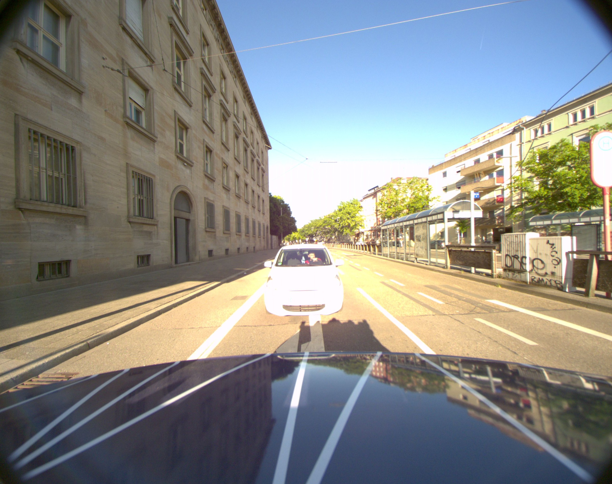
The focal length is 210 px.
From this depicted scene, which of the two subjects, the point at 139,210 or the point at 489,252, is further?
the point at 139,210

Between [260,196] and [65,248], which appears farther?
[260,196]

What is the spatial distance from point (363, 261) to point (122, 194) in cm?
1447

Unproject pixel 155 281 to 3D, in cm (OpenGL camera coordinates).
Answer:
(-620, -150, -876)

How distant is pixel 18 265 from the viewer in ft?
18.1

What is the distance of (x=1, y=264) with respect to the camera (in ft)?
17.1

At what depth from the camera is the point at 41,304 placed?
5484 mm

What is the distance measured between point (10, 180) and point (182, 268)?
24.7ft

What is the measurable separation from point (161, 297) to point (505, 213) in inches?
1585

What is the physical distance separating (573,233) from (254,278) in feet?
67.9

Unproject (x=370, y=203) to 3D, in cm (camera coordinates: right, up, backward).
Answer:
(1948, 1239, -6579)

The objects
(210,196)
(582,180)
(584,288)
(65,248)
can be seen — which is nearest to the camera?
(584,288)

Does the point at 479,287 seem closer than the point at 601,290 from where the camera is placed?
No

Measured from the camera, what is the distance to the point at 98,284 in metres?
7.62

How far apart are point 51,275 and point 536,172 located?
1389 inches

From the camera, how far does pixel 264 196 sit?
37070 mm

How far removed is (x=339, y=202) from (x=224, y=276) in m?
60.8

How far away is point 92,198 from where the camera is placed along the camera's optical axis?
7449 millimetres

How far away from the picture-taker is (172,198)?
11703 millimetres

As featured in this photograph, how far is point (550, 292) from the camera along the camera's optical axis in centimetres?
550

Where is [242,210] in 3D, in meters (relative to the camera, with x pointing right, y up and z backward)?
(-7.33, 3.85, -24.45)

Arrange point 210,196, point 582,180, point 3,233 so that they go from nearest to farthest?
point 3,233 → point 210,196 → point 582,180

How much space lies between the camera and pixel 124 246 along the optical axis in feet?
28.6
